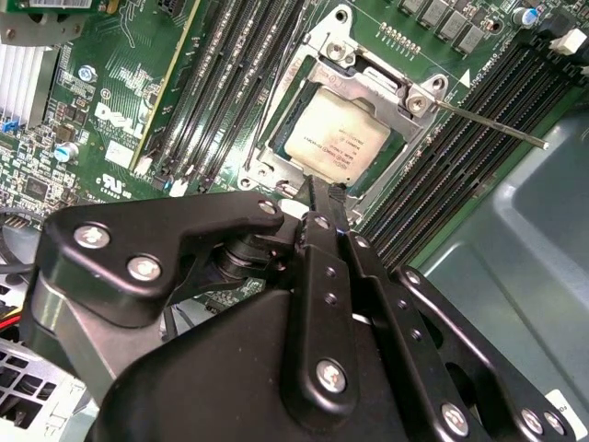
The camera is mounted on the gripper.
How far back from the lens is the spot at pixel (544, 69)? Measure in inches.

6.5 in.

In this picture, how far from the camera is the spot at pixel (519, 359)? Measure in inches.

5.6 in.

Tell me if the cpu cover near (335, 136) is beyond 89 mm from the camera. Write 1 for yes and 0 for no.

1

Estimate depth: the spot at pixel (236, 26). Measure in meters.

0.162 m.

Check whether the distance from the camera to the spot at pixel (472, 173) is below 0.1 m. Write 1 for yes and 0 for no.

0

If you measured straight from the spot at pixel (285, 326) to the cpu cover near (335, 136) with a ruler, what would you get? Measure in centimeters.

12.3 cm.

